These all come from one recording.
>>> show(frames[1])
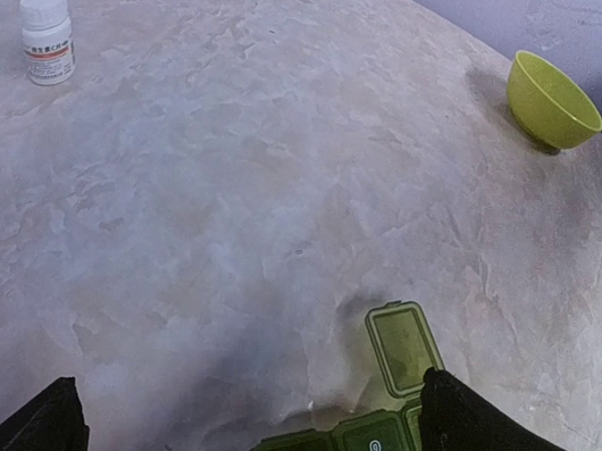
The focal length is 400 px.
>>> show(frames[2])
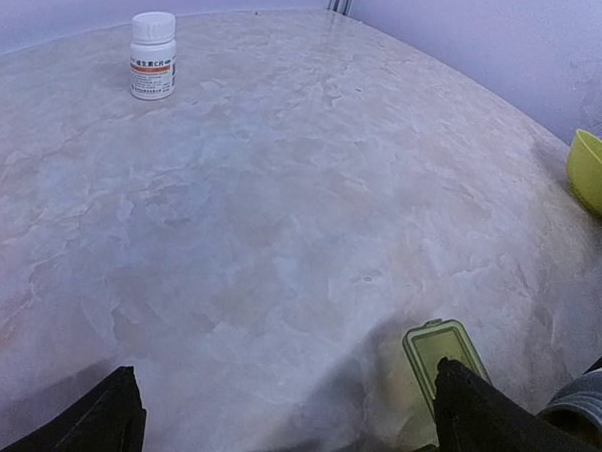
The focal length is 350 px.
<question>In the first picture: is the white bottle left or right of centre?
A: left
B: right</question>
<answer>A: left</answer>
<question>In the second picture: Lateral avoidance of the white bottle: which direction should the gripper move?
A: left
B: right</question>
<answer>B: right</answer>
